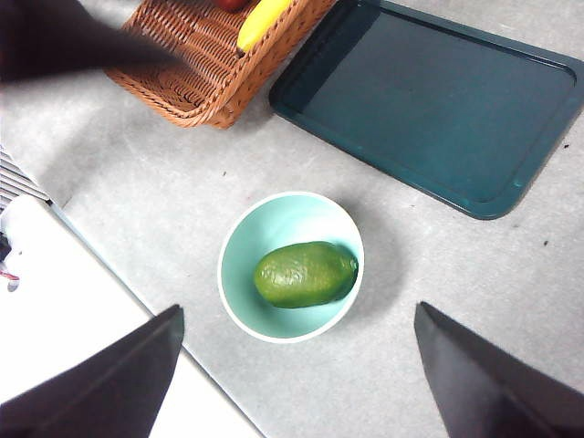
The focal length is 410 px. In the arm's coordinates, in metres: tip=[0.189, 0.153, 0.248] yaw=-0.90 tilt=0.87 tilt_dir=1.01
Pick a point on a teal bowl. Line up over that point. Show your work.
Teal bowl: pixel (235, 294)
Going straight down, the gripper lands at: (403, 373)
Error right in the picture ≈ -0.120 m
Error up in the picture ≈ 0.057 m
Picture right, in the arm's axes = (cos(yaw), sin(yaw)) = (cos(-0.90), sin(-0.90)) = (0.622, -0.783)
Picture up, in the arm's axes = (-sin(yaw), cos(yaw)) = (0.783, 0.622)
Move = error right × picture right + error up × picture up = -0.120 × (0.622, -0.783) + 0.057 × (0.783, 0.622) = (-0.030, 0.129) m
Goal = tip + move = (0.189, 0.153) + (-0.030, 0.129) = (0.159, 0.282) m
Length of the move = √((-0.030)² + 0.129²) = 0.132 m
Already lined up (within 0.02 m)? 0.132 ≥ 0.02, so no
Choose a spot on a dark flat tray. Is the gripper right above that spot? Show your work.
Dark flat tray: pixel (438, 101)
Going straight down, the gripper lands at: (403, 373)
Error right in the picture ≈ 0.054 m
Error up in the picture ≈ 0.233 m
Picture right, in the arm's axes = (cos(yaw), sin(yaw)) = (cos(-0.90), sin(-0.90)) = (0.622, -0.783)
Picture up, in the arm's axes = (-sin(yaw), cos(yaw)) = (0.783, 0.622)
Move = error right × picture right + error up × picture up = 0.054 × (0.622, -0.783) + 0.233 × (0.783, 0.622) = (0.216, 0.103) m
Goal = tip + move = (0.189, 0.153) + (0.216, 0.103) = (0.405, 0.256) m
Length of the move = √(0.216² + 0.103²) = 0.239 m
Lined up (within 0.02 m)? 0.239 ≥ 0.02, so no
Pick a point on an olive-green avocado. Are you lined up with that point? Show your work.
Olive-green avocado: pixel (303, 272)
Going straight down, the gripper lands at: (403, 373)
Error right in the picture ≈ -0.061 m
Error up in the picture ≈ 0.069 m
Picture right, in the arm's axes = (cos(yaw), sin(yaw)) = (cos(-0.90), sin(-0.90)) = (0.622, -0.783)
Picture up, in the arm's axes = (-sin(yaw), cos(yaw)) = (0.783, 0.622)
Move = error right × picture right + error up × picture up = -0.061 × (0.622, -0.783) + 0.069 × (0.783, 0.622) = (0.016, 0.091) m
Goal = tip + move = (0.189, 0.153) + (0.016, 0.091) = (0.205, 0.244) m
Length of the move = √(0.016² + 0.091²) = 0.092 m
Lined up (within 0.02 m)? 0.092 ≥ 0.02, so no
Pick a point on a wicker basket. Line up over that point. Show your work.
Wicker basket: pixel (211, 64)
Going straight down, the gripper lands at: (403, 373)
Error right in the picture ≈ -0.187 m
Error up in the picture ≈ 0.342 m
Picture right, in the arm's axes = (cos(yaw), sin(yaw)) = (cos(-0.90), sin(-0.90)) = (0.622, -0.783)
Picture up, in the arm's axes = (-sin(yaw), cos(yaw)) = (0.783, 0.622)
Move = error right × picture right + error up × picture up = -0.187 × (0.622, -0.783) + 0.342 × (0.783, 0.622) = (0.151, 0.359) m
Goal = tip + move = (0.189, 0.153) + (0.151, 0.359) = (0.340, 0.512) m
Length of the move = √(0.151² + 0.359²) = 0.389 m
Already lined up (within 0.02 m)? 0.389 ≥ 0.02, so no
